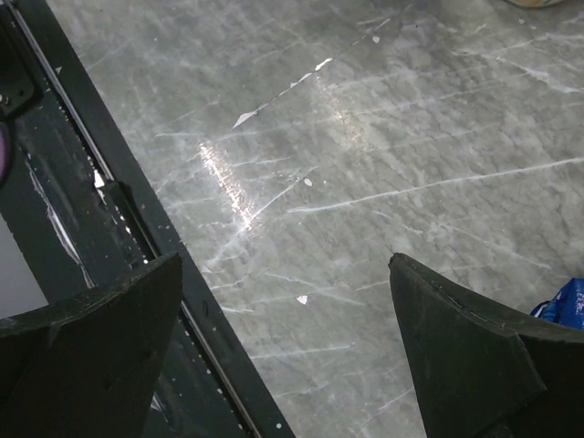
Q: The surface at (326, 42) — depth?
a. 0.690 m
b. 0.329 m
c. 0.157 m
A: b
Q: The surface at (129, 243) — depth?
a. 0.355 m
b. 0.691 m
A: a
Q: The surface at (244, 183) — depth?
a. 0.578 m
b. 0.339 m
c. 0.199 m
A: b
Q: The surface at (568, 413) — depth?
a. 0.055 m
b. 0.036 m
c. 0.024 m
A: a
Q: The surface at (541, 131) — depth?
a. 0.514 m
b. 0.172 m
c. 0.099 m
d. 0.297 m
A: d
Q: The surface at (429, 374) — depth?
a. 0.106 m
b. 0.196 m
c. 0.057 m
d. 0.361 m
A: a
